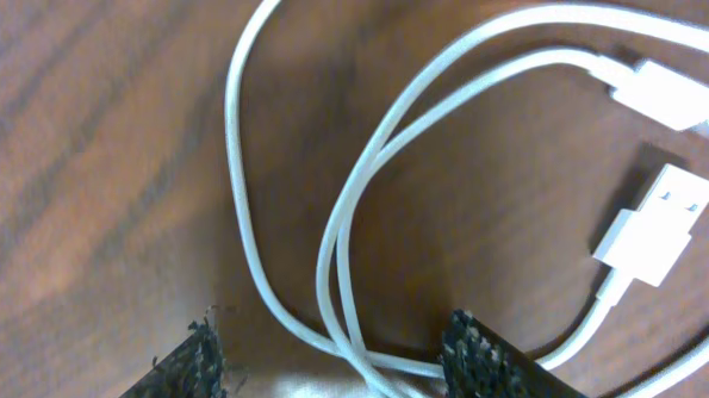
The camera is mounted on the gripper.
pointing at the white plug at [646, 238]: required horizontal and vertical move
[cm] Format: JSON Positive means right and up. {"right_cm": 7.5, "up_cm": 2.8}
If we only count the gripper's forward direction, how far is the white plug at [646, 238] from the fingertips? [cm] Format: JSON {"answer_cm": 0.7}
